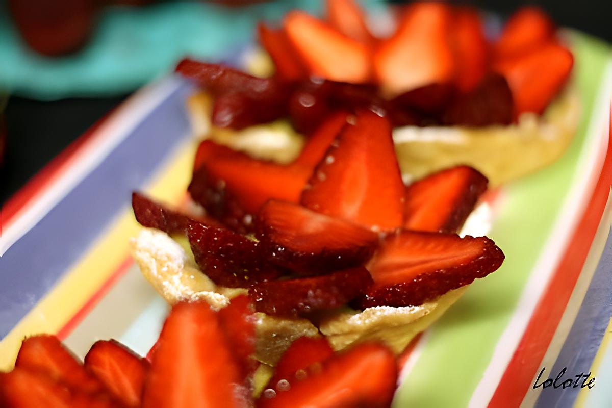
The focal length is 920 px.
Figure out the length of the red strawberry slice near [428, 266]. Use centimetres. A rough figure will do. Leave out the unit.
3
